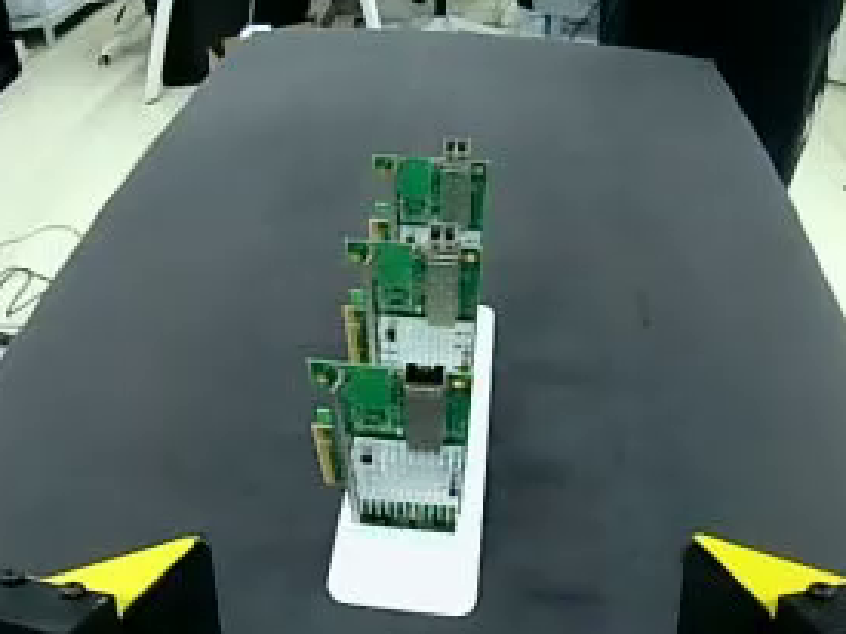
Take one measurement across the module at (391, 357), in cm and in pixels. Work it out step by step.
True size ≈ 19.4 cm
Endpoints: (377, 523), (410, 158)
Size in pixels = √((410 - 377)² + (523 - 158)²) = 366 px
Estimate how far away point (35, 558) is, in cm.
31.5
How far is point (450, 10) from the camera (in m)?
2.606
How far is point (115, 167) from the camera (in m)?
2.022
